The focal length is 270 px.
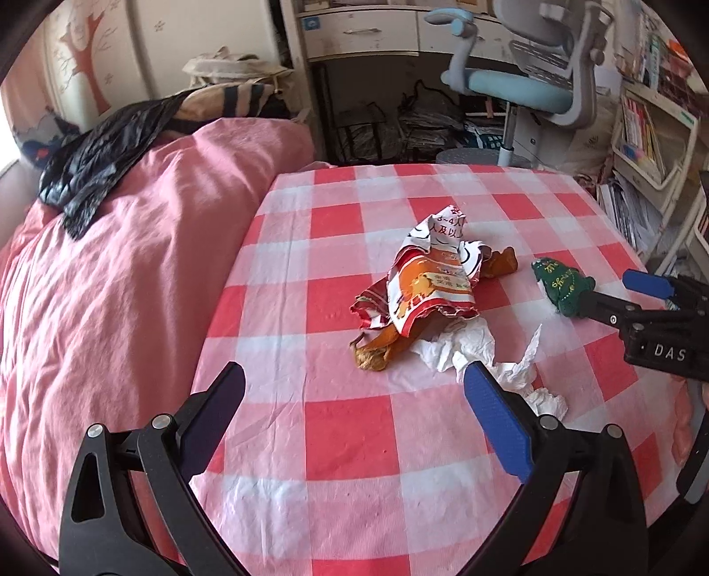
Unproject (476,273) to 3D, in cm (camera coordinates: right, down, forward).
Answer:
(9.2, -1.1, 18.9)

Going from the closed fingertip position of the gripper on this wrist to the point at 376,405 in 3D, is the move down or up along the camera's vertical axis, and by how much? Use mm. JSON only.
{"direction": "down", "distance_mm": 40}

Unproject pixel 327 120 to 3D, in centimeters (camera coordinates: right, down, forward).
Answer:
(-11.0, -73.1, 103.0)

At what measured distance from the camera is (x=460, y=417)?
150 millimetres

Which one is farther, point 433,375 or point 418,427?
point 433,375

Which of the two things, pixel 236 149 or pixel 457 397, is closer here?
pixel 457 397

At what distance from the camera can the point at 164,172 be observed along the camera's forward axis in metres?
0.343

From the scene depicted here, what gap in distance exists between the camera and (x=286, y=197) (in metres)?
0.325

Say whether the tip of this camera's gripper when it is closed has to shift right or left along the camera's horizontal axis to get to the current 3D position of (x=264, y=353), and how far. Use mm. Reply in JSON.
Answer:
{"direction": "left", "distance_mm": 65}

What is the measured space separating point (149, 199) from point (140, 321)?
9.49 inches

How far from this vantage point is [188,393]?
172 millimetres

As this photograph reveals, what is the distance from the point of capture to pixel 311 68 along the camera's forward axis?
80.6cm

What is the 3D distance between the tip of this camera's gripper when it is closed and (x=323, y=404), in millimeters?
56

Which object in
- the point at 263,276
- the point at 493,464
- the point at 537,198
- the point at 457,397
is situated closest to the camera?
the point at 493,464

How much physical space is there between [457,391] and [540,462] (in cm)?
11.8

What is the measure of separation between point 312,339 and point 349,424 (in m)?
0.069

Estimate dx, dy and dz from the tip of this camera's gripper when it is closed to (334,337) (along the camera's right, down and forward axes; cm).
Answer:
(-1.3, 0.1, 6.7)

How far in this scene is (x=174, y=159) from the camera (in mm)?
346

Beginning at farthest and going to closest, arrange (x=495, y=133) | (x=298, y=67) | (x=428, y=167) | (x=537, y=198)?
(x=495, y=133)
(x=298, y=67)
(x=428, y=167)
(x=537, y=198)

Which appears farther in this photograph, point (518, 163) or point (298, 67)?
point (518, 163)

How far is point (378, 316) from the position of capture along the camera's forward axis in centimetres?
19.0

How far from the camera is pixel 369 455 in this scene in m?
0.141

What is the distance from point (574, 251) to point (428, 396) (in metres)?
0.235

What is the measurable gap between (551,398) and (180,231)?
1.158 ft

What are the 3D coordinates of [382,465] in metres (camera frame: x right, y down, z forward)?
(0.018, 0.104, 0.136)

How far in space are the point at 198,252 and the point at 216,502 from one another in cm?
22.3

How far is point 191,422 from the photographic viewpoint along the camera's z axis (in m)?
0.066
